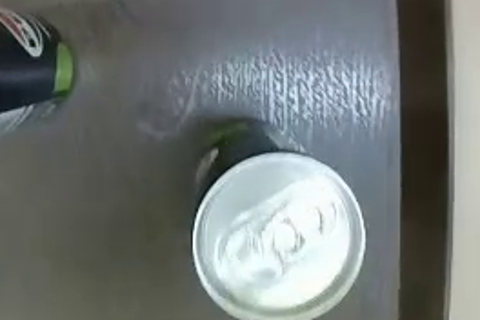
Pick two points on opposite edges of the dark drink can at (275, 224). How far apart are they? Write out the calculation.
Real span ≈ 5.2 cm
Edges: (223, 307), (317, 160)
Span in pixels = √((317 - 223)² + (307 - 160)²) = 174 px
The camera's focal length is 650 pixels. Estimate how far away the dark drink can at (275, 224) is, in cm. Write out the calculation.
Distance = focal length · real span / span in pixels = 650 · 5.2 / 174 = 19.4 cm
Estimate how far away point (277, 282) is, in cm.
19.7
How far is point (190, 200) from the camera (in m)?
0.312
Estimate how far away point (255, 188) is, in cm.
18.9
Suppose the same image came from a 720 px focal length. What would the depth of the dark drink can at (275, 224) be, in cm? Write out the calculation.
Distance = focal length · real span / span in pixels = 720 · 5.2 / 174 = 21.5 cm
